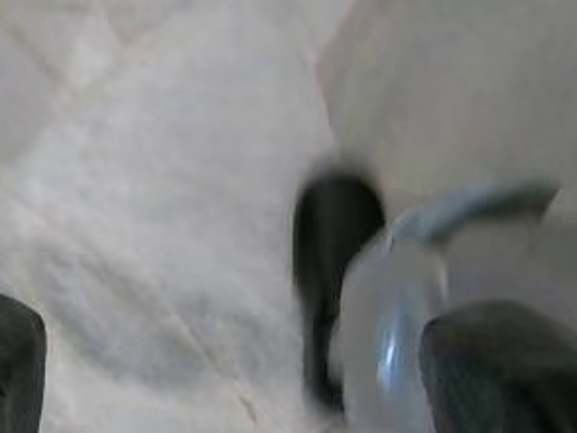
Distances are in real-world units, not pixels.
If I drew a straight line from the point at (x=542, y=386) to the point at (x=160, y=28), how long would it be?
~58.1 centimetres

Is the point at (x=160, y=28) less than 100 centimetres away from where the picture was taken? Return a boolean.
true

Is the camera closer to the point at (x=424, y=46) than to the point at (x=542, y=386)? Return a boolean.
false

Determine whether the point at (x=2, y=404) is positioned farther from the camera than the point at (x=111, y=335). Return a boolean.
false

